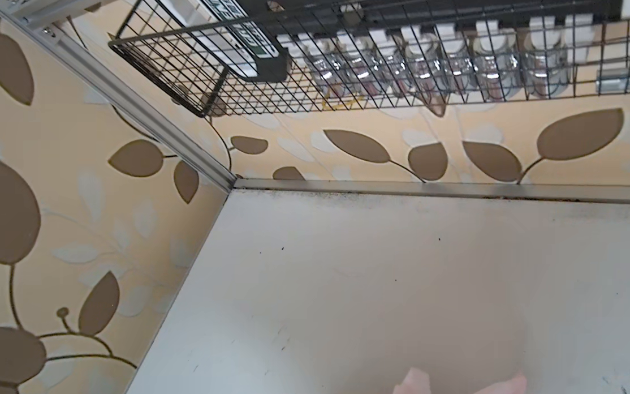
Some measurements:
Estimate how far from the lens the spot at pixel (239, 137) is. (Unit: metres) -> approximately 0.784 metres
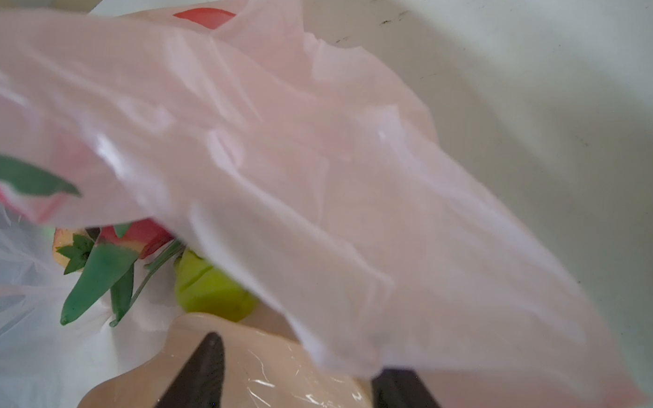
Estimate how far from the lens the spot at pixel (420, 58) is. (Unit: metres) -> approximately 0.249 metres
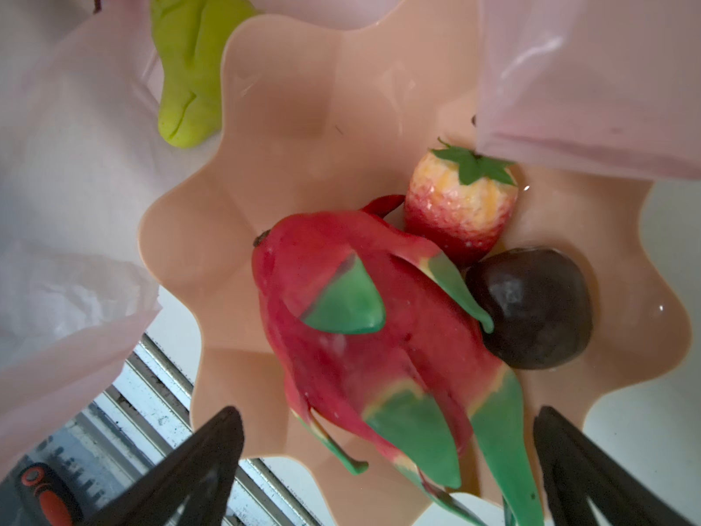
Estimate how far from the lens the spot at pixel (270, 296) is. (Unit: metres) -> approximately 0.120 metres
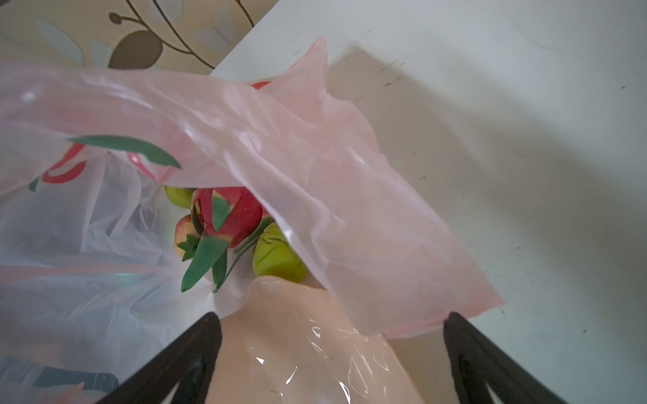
Estimate how far from the lens the spot at pixel (532, 60) is. (Unit: metres) -> approximately 0.230 metres
